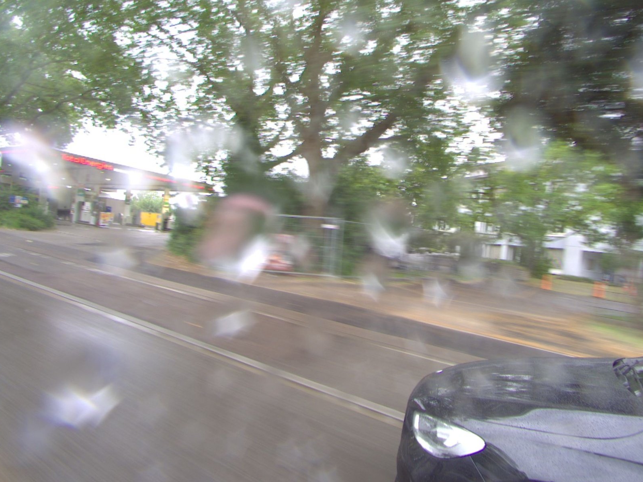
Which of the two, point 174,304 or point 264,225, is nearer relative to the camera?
point 174,304

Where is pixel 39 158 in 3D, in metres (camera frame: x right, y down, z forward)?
(-22.20, -6.21, 32.84)

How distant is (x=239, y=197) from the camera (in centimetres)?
1444

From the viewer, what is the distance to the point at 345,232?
1519 cm

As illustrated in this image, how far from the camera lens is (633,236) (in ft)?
27.3

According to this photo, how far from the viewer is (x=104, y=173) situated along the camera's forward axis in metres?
39.1

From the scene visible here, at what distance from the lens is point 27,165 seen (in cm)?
4059

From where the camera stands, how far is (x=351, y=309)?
8.66 m

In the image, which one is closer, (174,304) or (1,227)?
(174,304)

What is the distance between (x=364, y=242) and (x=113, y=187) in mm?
51254

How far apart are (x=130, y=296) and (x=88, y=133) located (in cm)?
3620

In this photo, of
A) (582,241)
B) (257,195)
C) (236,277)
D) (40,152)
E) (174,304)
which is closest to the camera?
(174,304)

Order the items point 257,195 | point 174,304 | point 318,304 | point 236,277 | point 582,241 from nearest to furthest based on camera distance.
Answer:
point 174,304
point 318,304
point 236,277
point 257,195
point 582,241

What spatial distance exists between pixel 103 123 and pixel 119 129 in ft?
13.1

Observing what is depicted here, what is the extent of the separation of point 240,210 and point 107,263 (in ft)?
14.6

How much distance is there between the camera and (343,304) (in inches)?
353

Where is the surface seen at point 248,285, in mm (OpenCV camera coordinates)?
(-1935, 1148, 10679)

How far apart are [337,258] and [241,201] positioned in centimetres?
418

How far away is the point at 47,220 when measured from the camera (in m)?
25.9

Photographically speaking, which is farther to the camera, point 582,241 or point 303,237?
point 582,241

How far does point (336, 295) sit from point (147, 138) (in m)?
26.5

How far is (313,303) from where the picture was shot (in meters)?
8.79

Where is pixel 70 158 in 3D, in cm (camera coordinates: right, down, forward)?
(-2086, -658, 3450)
